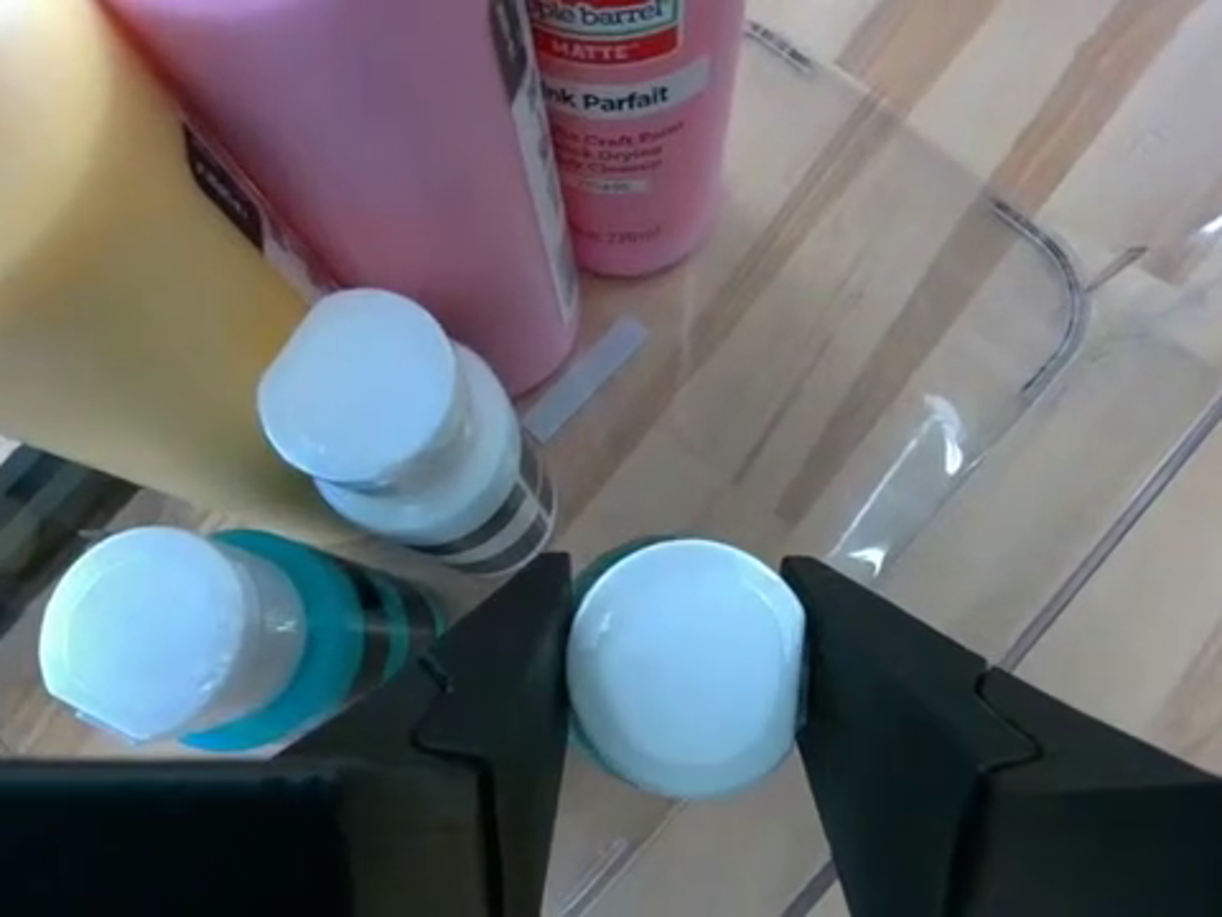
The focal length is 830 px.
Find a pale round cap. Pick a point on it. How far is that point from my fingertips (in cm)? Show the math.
Where the fingertips would meet: pixel (680, 610), depth: about 11.0 cm
Pale round cap: pixel (686, 635), depth: about 9.0 cm
Ahead = object depth - fingertip depth = 9.0 - 11.0 = -2.0 cm
Right of the fingertips: about -0.1 cm
Down from the fingertips: about -0.1 cm
Straight-line distance = sqrt(ahead^2 + right^2 + down^2) = sqrt((-2.0)^2 + (-0.1)^2 + (-0.1)^2) = 2.0 cm
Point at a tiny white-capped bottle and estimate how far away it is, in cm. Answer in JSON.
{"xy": [385, 408], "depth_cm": 11.3}
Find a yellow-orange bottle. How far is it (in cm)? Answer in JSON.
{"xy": [29, 278], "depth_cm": 8.2}
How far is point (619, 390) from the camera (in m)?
0.219
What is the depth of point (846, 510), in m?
0.208
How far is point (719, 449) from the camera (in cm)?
21.4
